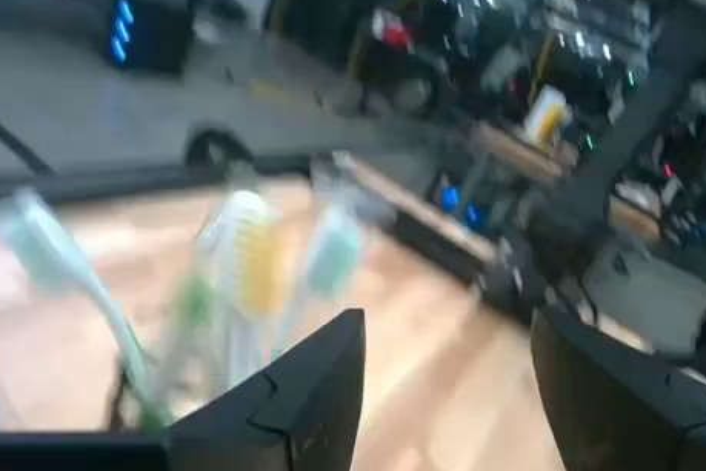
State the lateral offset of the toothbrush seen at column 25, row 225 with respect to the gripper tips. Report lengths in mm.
left by 129
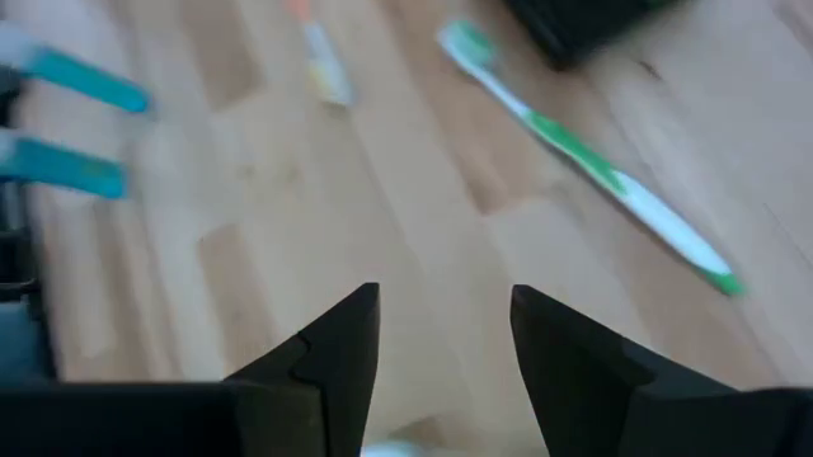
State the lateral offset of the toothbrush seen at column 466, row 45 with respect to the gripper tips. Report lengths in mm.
right by 20
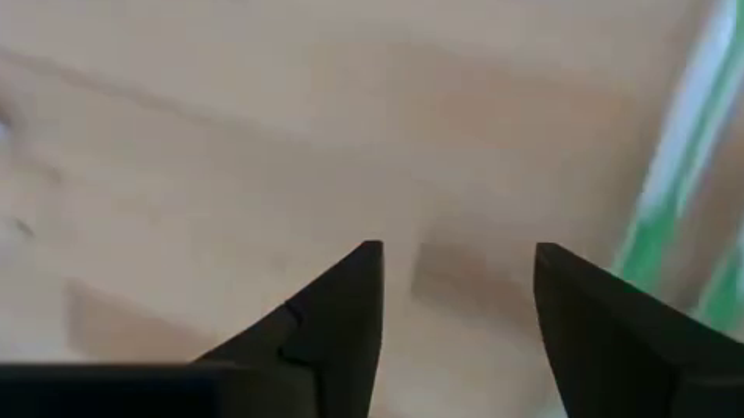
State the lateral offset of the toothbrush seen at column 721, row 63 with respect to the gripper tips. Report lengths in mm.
right by 73
